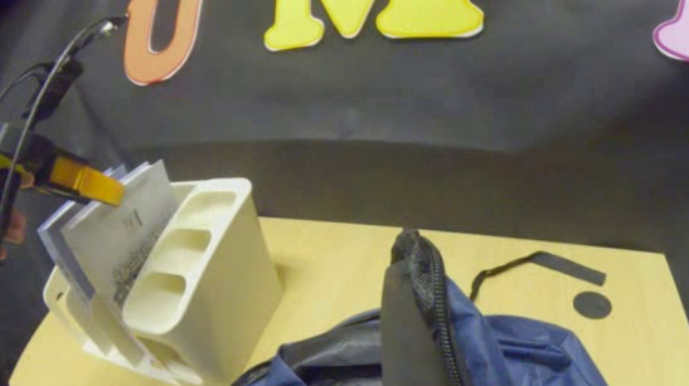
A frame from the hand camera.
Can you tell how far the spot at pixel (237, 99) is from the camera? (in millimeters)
746 mm

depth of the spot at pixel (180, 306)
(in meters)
0.41 m

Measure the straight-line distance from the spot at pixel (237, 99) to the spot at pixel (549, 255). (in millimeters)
632 mm

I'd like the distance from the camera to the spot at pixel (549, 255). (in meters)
0.58 m

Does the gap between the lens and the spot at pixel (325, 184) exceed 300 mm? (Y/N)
Y

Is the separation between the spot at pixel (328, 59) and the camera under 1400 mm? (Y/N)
Y

